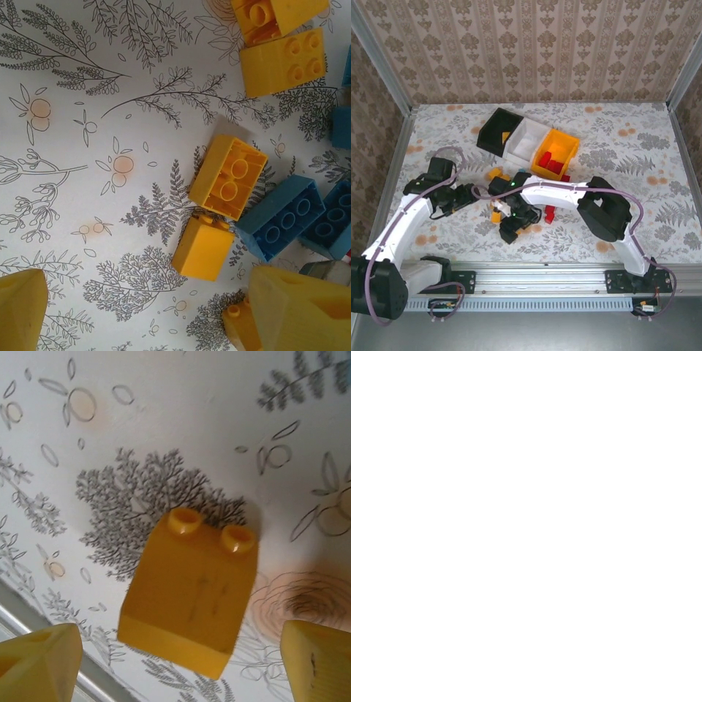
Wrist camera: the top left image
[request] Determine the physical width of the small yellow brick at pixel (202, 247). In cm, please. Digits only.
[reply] 3.5
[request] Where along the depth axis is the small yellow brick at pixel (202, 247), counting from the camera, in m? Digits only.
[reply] 0.195
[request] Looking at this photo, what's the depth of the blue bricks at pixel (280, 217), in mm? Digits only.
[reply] 205
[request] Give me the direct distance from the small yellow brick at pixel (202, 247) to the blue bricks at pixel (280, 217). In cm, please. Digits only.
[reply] 6.3
